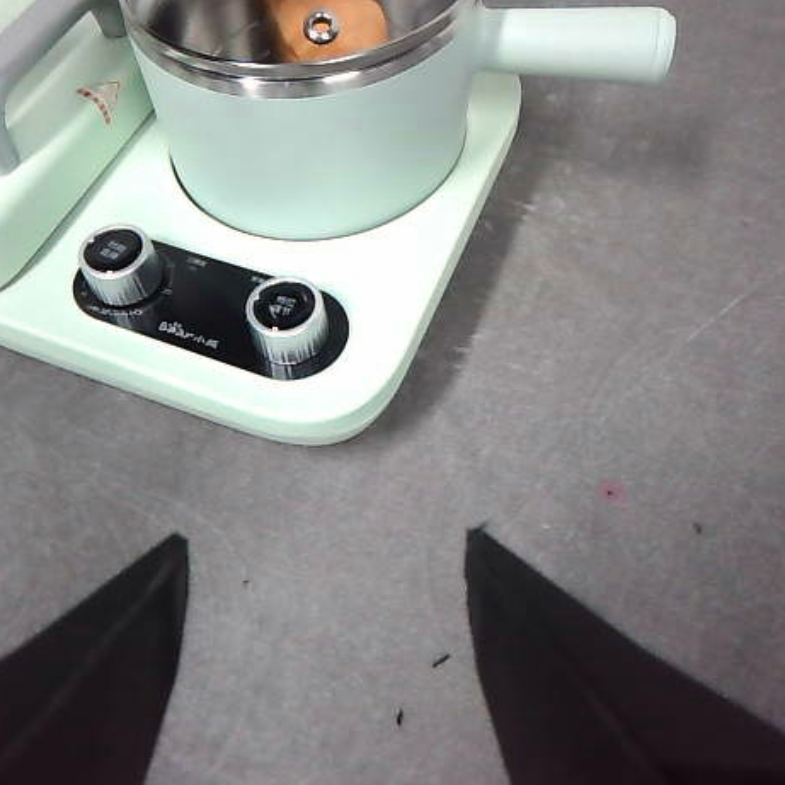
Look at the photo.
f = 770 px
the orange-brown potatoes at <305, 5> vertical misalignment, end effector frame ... up 10 centimetres
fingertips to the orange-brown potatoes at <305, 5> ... 27 centimetres
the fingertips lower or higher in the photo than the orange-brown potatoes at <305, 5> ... lower
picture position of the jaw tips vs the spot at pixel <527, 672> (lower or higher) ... higher
